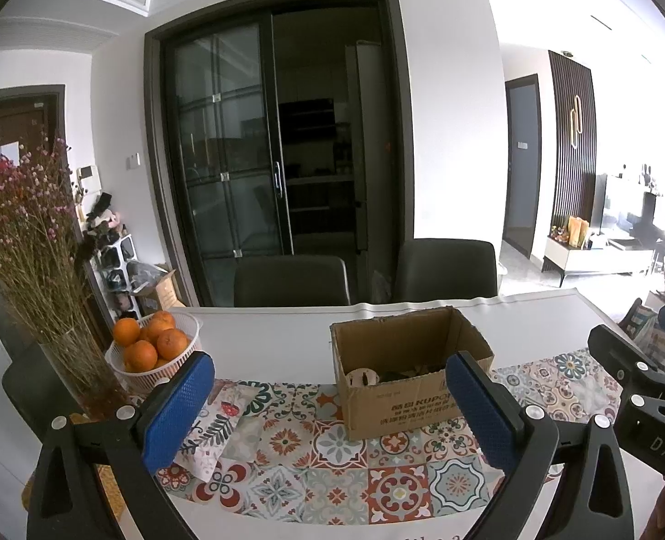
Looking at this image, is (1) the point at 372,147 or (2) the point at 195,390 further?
(1) the point at 372,147

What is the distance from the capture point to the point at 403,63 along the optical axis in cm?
116.0

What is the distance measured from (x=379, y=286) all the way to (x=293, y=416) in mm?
1552

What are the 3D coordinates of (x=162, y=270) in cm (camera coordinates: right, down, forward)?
(-115.1, -0.3, 166.1)

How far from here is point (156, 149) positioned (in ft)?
4.57

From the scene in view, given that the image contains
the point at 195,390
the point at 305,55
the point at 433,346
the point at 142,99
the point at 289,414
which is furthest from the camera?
the point at 305,55

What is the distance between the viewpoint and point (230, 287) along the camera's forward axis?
1.93 meters

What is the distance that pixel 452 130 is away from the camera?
4.286ft

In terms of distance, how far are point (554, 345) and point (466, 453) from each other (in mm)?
405

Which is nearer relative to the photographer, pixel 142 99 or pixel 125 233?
pixel 142 99

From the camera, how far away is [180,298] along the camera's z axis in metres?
1.83

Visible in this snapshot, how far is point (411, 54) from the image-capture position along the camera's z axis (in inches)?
44.57

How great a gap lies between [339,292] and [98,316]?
196.2cm

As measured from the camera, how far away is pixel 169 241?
64.95 inches

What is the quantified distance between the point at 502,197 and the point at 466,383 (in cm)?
173.8

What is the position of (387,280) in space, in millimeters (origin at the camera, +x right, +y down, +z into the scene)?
(383, 73, 1932)

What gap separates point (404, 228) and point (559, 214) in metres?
2.04

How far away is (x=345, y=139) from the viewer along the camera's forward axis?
303.0 centimetres

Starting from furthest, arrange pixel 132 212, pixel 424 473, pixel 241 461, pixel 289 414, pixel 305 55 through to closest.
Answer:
pixel 305 55
pixel 132 212
pixel 289 414
pixel 241 461
pixel 424 473

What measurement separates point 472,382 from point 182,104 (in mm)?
1956

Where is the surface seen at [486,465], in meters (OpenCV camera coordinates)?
(0.251, 0.315, 0.322)

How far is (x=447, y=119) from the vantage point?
128.2cm

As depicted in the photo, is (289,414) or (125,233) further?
(125,233)
